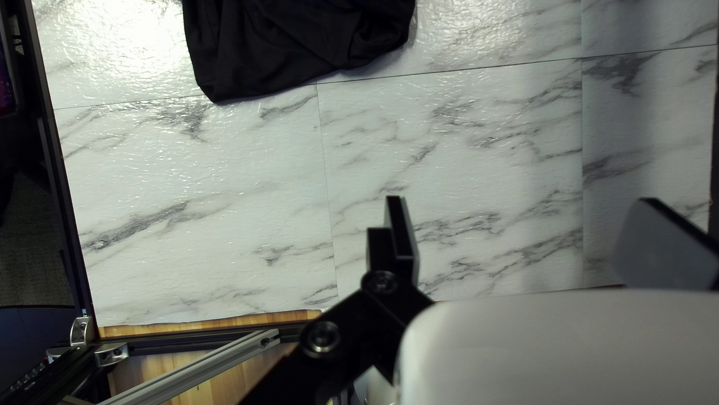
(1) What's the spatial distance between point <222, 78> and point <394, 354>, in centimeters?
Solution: 40.2
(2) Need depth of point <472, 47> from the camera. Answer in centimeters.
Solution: 44.9
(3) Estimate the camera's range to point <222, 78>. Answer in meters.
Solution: 0.435
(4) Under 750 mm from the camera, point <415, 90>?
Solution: Yes.
